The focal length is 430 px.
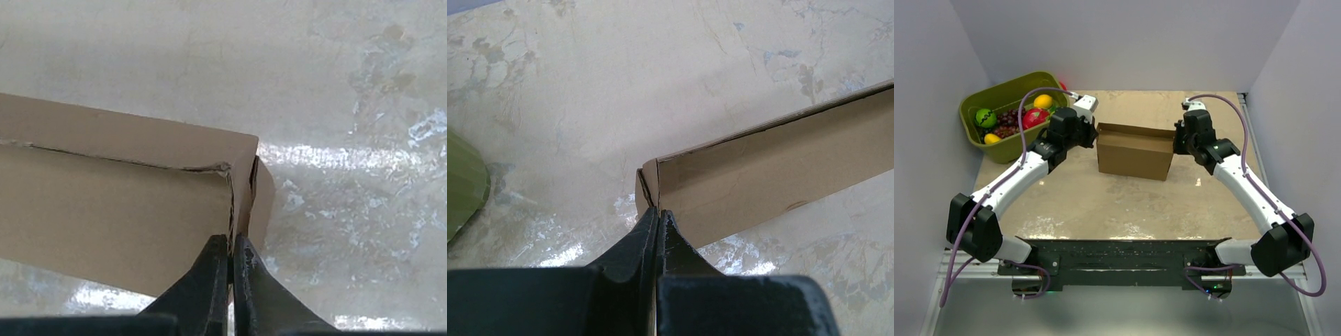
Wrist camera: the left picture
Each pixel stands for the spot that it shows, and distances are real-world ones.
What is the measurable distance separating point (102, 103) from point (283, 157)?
0.513ft

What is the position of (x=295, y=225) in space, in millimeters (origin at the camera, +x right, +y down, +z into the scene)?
(57, 45, 334)

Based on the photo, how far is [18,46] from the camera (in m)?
0.380

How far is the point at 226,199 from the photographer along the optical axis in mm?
149

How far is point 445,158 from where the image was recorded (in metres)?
0.318

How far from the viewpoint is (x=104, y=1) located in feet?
1.212

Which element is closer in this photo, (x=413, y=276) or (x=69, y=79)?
(x=413, y=276)

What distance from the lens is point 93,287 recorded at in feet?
1.175

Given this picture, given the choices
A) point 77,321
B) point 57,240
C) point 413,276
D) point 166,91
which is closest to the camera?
point 77,321

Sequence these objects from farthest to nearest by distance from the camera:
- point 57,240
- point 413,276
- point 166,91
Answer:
point 166,91
point 413,276
point 57,240

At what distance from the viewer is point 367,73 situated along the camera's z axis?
331 mm

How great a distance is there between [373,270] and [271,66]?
177mm

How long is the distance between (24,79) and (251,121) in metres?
0.200

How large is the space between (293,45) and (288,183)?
0.108m

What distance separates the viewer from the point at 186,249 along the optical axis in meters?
0.154

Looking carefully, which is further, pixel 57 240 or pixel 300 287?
pixel 300 287

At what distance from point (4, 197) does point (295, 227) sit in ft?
0.721

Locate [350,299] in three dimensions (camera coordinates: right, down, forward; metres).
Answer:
(0.098, 0.101, 0.324)

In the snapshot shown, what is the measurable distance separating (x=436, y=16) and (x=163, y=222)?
282mm

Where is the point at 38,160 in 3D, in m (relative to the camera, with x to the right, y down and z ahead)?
(-0.069, -0.003, 0.164)

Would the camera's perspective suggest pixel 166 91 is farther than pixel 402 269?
Yes

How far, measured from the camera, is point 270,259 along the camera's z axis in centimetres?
33.5

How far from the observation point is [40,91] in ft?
1.232
